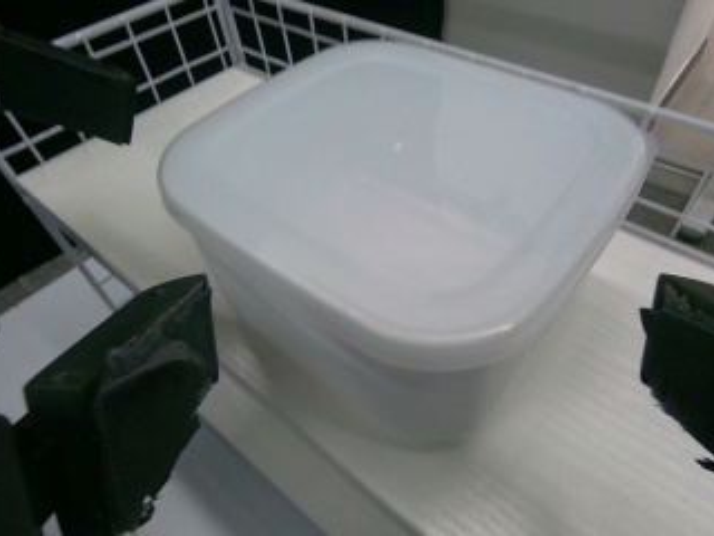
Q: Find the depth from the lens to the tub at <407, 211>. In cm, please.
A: 12.8 centimeters
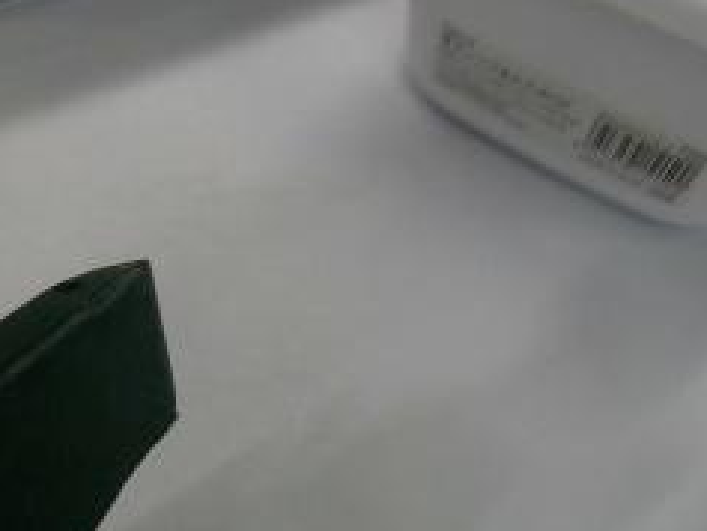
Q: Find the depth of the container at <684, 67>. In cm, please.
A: 12.5 centimeters
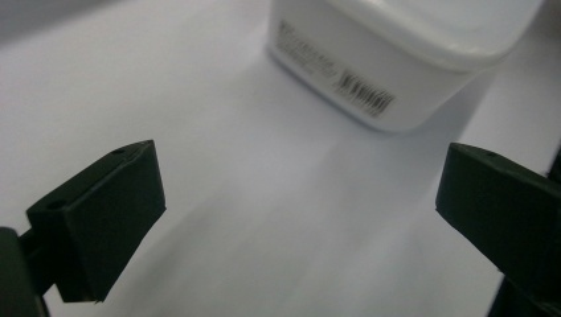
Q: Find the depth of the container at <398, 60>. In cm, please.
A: 11.5 centimeters
